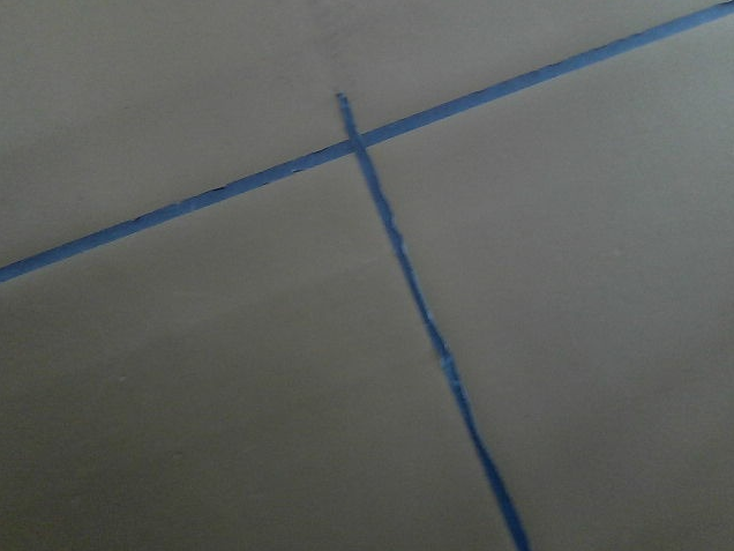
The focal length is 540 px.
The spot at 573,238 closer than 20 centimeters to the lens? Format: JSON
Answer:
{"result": false}
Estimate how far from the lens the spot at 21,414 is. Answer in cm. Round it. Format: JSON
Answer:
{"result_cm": 37}
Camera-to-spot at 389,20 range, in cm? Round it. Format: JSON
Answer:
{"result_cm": 38}
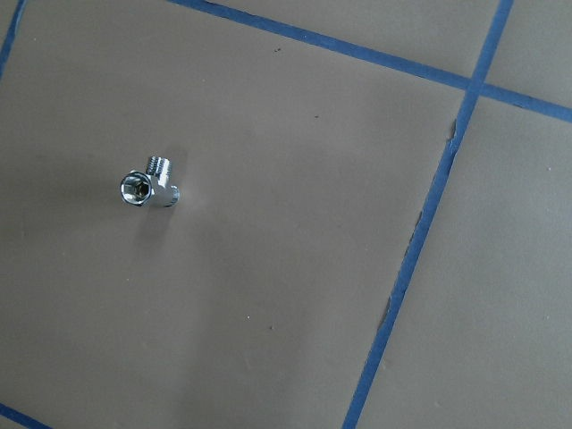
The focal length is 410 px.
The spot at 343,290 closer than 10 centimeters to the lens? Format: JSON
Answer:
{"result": false}
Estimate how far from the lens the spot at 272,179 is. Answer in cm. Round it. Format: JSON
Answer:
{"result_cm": 34}
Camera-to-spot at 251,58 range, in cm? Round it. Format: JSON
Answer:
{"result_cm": 35}
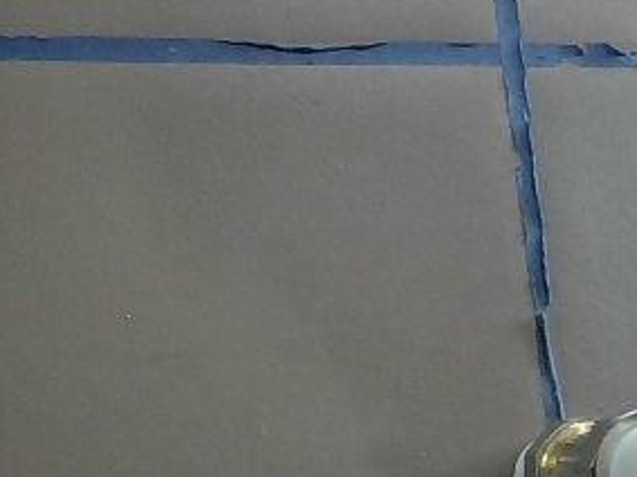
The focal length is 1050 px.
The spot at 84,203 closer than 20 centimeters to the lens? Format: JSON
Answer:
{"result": false}
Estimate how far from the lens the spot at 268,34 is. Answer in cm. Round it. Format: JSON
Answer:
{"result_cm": 40}
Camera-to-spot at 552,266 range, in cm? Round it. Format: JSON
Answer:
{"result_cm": 40}
